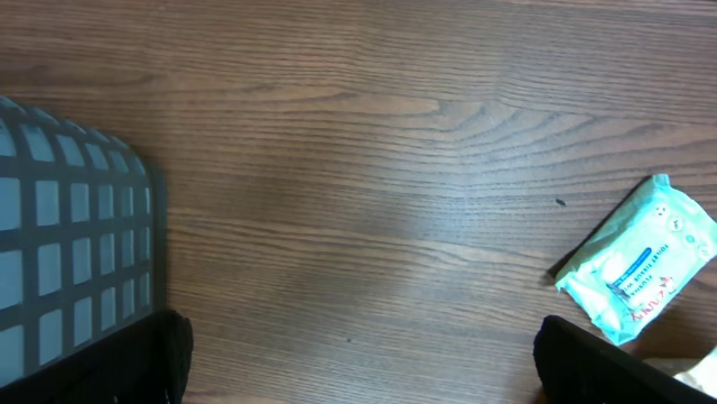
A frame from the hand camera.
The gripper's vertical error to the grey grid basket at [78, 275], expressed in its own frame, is 61 millimeters down.
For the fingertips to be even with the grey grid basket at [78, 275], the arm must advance 102 millimeters.
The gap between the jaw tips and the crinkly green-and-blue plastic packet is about 282 millimeters.
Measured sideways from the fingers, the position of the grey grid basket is 166 millimeters to the left.
